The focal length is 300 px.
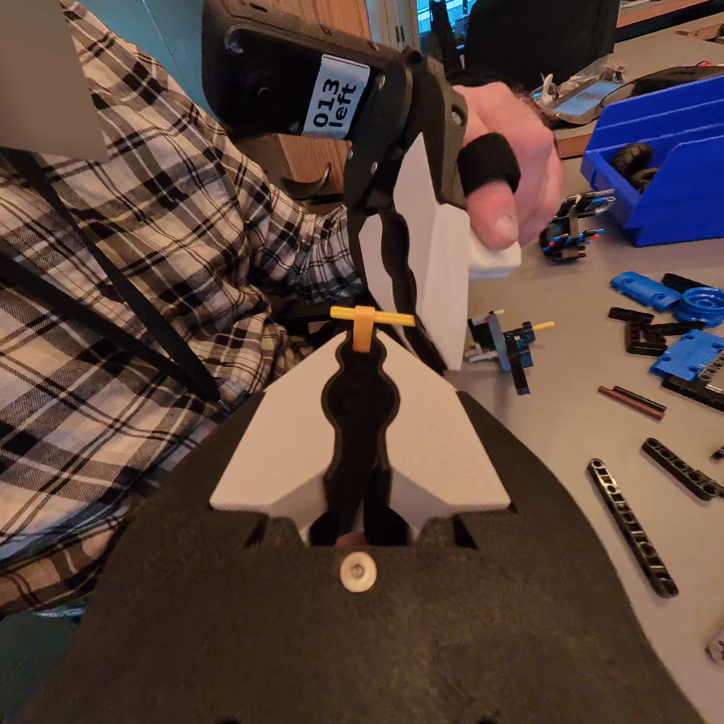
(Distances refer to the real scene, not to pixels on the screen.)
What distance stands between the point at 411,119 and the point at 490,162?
4.2cm

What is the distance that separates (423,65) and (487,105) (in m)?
0.04

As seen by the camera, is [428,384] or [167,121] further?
[167,121]

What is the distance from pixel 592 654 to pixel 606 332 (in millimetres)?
304

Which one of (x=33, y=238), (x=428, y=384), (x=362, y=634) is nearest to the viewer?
(x=362, y=634)

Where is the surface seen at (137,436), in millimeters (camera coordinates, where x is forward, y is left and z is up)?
(212, 157, -52)

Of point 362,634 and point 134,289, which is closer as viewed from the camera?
point 362,634

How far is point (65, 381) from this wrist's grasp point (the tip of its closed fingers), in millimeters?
185

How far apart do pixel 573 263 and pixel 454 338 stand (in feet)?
1.08

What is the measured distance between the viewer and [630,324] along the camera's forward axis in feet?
0.86

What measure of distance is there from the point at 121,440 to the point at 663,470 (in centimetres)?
35.0

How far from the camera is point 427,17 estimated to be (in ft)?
15.20

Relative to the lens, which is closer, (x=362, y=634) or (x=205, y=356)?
(x=362, y=634)

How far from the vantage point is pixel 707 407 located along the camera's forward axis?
0.678 ft

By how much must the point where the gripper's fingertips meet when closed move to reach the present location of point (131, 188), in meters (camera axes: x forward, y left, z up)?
(0.090, 0.184, 0.124)

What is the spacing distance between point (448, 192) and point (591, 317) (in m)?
0.25

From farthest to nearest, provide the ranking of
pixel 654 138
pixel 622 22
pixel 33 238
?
pixel 622 22
pixel 654 138
pixel 33 238

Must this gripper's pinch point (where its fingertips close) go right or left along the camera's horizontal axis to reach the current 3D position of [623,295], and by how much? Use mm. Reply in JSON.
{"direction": "right", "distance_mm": 256}

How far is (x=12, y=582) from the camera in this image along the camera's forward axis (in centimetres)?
21.9

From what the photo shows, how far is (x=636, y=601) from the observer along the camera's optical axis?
6.00 inches

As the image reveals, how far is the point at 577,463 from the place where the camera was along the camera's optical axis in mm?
204

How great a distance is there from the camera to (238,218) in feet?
1.07

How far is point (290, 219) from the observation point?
1.256ft

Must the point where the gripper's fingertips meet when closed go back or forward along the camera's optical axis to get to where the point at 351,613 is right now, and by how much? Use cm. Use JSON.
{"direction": "back", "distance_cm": 10.8}

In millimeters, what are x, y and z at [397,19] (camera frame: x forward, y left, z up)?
(3953, -464, 4453)

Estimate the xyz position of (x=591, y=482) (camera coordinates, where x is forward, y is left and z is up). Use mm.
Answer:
(194, -146, -77)

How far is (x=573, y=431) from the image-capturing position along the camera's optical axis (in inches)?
8.63
